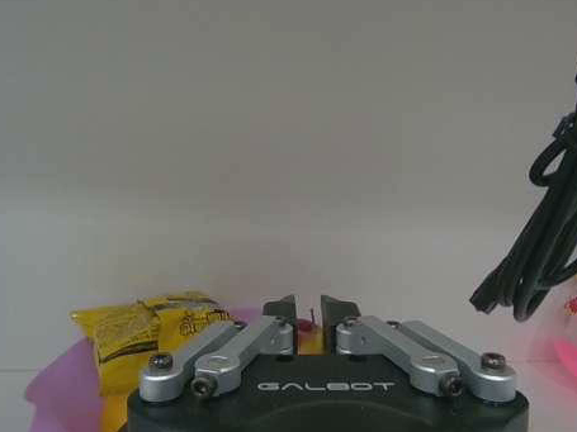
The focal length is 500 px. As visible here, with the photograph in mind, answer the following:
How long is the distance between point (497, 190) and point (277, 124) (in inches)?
8.36

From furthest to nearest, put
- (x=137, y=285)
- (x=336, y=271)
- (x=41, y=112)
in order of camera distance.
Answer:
(x=336, y=271), (x=137, y=285), (x=41, y=112)

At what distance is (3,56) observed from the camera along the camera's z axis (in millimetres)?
344

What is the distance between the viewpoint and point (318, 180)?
422 mm

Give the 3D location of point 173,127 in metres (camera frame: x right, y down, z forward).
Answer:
(-0.090, -0.069, 0.384)

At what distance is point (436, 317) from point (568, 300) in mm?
142

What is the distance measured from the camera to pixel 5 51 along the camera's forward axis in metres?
0.343

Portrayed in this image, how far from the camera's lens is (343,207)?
432 millimetres

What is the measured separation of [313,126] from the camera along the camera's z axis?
40.7 cm

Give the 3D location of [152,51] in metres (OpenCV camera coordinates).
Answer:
(-0.102, -0.124, 0.365)

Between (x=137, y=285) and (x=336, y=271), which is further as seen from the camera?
(x=336, y=271)

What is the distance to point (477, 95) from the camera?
1.405 feet

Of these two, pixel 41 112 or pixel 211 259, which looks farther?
pixel 211 259

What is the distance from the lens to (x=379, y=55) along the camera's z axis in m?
0.404

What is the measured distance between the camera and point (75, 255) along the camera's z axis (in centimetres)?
39.2

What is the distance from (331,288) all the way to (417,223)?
9.7 centimetres

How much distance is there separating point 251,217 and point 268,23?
0.156 meters

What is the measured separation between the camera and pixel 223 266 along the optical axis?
42.1 centimetres

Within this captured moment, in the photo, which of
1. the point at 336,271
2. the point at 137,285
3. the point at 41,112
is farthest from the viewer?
the point at 336,271

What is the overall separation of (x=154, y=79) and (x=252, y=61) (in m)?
0.077

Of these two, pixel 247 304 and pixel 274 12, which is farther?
pixel 247 304

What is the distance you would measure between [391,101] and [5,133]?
302 millimetres

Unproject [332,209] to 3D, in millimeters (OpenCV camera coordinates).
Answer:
(38, -6, 431)
